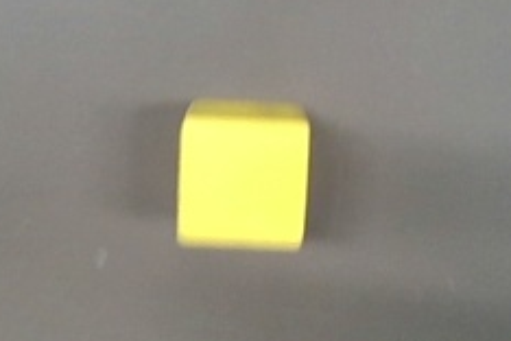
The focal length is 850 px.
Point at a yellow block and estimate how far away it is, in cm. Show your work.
Pixel: (245, 151)
Opposite edges: (181, 171), (307, 178)
Span in pixels = sqrt((307 - 181)**2 + (178 - 171)**2) = 126 px
Real span ~ 5.0 cm
Depth = focal length * real span / span in pixels = 850 * 5.0 / 126 = 33.7 cm
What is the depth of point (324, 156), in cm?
37.2
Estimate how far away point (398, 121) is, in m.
0.368
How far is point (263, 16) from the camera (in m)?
0.367
